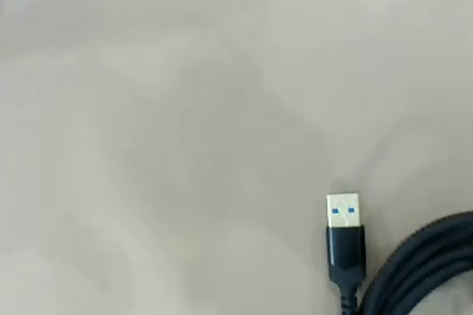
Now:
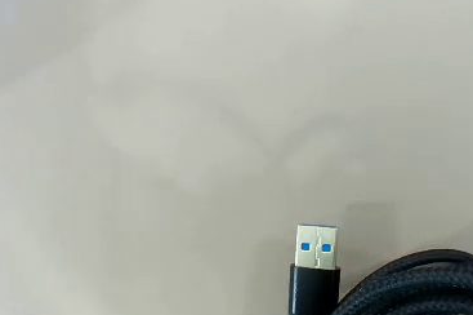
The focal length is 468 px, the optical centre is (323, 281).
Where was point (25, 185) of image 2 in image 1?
[140, 134]
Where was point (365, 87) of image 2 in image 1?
[449, 98]
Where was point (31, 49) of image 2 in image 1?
[164, 15]
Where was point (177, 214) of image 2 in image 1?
[282, 180]
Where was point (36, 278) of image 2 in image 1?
[135, 220]
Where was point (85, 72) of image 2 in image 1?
[216, 45]
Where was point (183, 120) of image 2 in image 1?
[300, 101]
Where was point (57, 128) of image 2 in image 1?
[181, 89]
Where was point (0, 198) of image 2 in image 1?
[111, 142]
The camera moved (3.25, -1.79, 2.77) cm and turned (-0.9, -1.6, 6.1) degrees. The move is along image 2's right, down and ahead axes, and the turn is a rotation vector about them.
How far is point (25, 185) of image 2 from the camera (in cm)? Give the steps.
Match in image 1: (140, 134)
Lens distortion: too large to triangulate
Depth by eye ~ 13.8 cm
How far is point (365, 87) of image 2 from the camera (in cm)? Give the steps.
Match in image 1: (449, 98)
Lens distortion: too large to triangulate
Depth by eye ~ 13.7 cm
